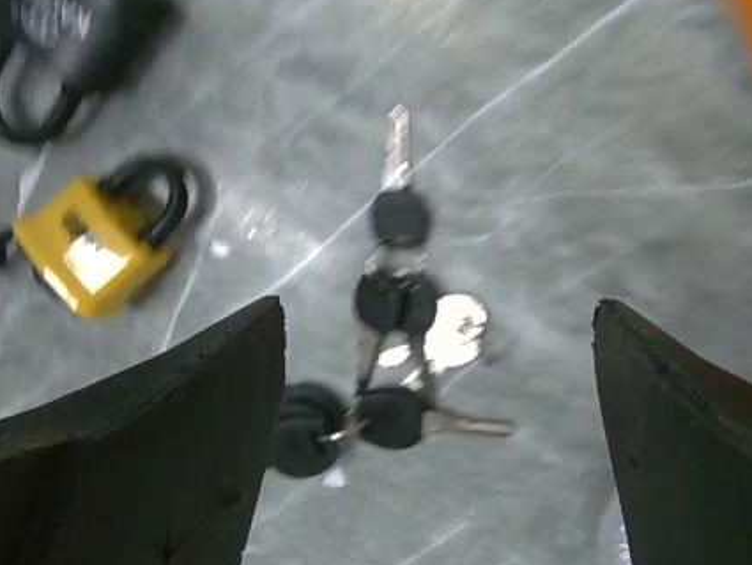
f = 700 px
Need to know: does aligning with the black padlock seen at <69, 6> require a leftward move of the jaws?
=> yep
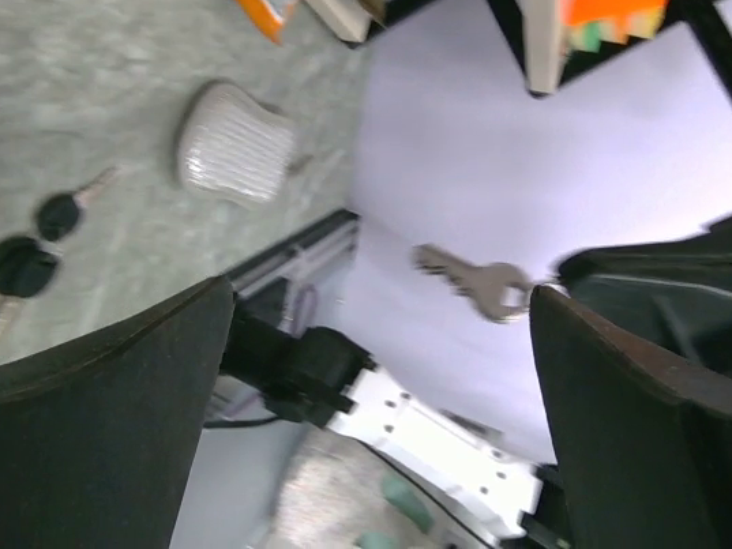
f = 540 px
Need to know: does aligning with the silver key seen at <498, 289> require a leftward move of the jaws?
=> nope
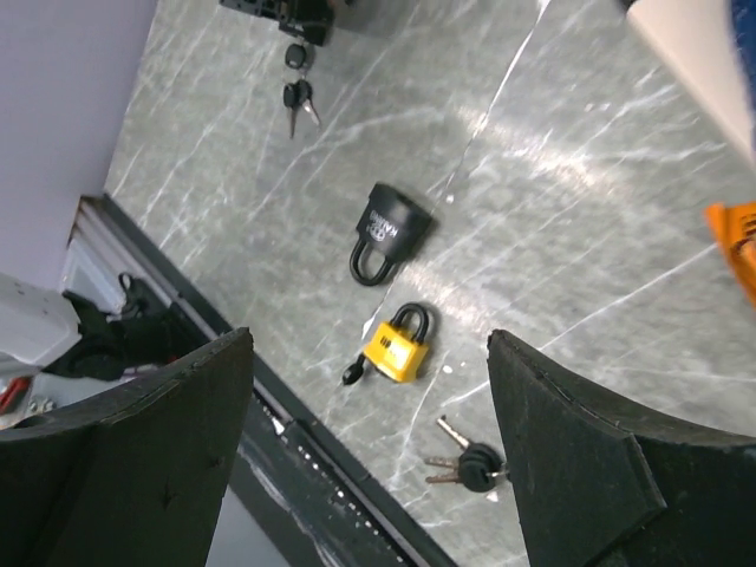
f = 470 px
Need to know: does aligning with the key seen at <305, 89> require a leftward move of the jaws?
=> yep
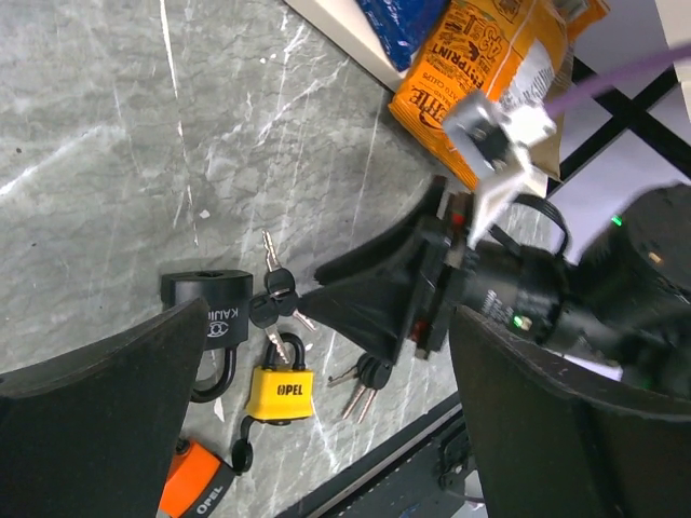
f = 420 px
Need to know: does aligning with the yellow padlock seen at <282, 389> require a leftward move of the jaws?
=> yep
